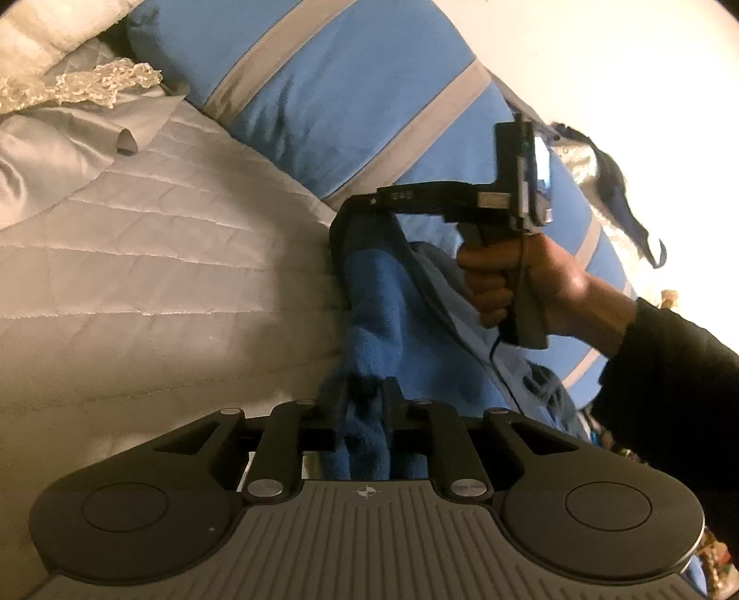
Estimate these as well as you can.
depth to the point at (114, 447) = 3.7 in
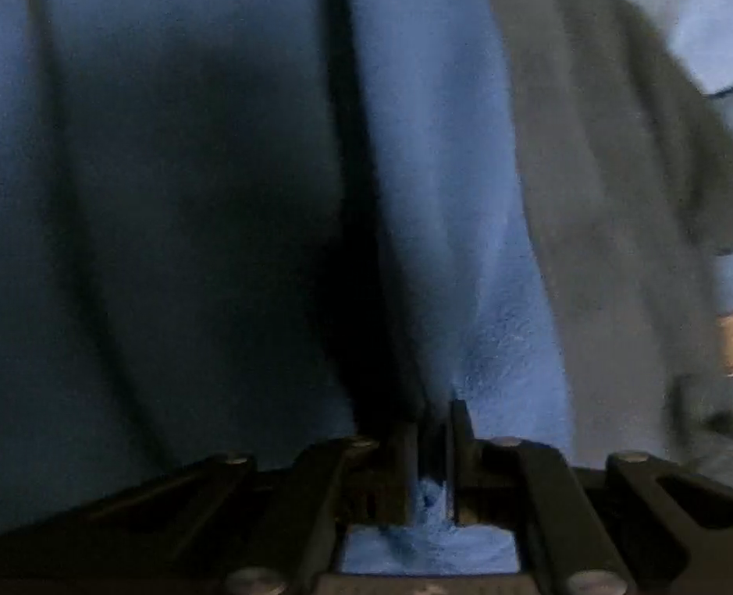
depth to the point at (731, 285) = 14.0 in
